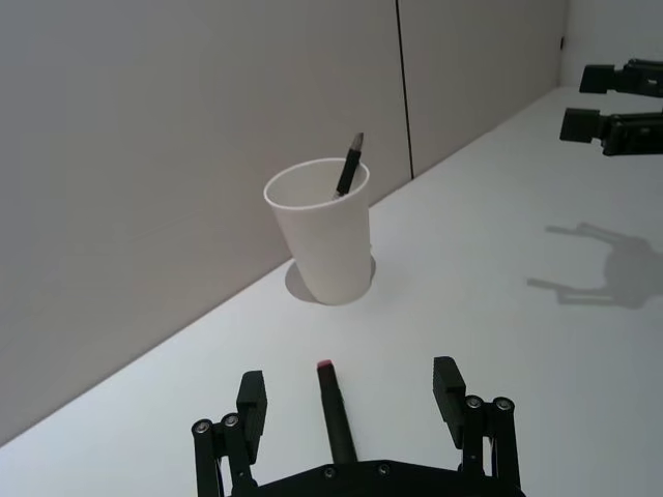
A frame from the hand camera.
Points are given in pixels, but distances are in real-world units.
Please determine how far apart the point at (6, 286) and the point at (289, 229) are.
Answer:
About 20.5 cm.
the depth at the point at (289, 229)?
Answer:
About 33.1 cm.
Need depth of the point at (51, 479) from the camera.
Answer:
About 26.9 cm.
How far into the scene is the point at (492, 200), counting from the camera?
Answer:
About 48.7 cm.
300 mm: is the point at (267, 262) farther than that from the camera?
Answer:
Yes.
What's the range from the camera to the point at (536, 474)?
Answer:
About 24.0 cm.
